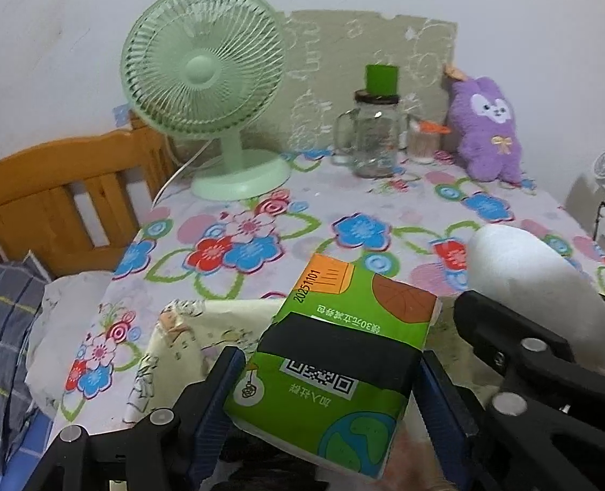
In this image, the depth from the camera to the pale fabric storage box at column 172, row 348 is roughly 18 cm.
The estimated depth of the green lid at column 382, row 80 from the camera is 44 cm.
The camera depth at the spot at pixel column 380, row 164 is 52 cm.
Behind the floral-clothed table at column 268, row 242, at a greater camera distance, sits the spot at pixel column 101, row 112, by 14 cm.
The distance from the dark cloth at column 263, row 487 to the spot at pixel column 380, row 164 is 48 cm.
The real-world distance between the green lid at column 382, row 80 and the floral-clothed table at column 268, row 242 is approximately 30 cm.
